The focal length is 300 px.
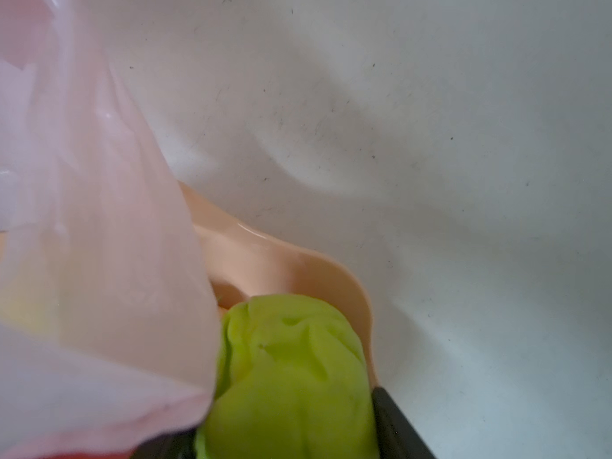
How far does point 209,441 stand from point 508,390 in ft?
0.686

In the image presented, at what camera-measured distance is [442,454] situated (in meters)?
0.200

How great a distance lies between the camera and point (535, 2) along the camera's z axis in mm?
202

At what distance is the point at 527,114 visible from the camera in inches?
7.95

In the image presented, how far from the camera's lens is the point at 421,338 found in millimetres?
197

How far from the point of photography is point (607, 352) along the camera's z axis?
0.207 meters

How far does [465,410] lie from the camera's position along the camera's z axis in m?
0.201

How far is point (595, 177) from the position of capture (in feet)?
0.675

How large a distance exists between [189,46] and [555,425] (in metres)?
0.326

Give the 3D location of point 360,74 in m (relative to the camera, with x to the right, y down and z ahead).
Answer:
(0.033, -0.090, 0.192)

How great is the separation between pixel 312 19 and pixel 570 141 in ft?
0.580

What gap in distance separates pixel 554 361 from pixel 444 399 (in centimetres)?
7.4

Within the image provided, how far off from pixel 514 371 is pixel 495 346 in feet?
0.065

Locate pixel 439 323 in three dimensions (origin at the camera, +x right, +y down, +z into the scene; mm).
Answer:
(84, 57, 198)

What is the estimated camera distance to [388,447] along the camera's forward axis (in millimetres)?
69

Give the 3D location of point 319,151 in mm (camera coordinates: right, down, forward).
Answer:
(7, -46, 190)

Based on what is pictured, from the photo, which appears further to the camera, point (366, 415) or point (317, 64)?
point (317, 64)

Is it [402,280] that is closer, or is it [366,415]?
[366,415]

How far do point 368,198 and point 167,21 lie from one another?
0.163 meters

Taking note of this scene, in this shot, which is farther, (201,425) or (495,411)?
(495,411)

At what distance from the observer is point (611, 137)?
0.206 meters
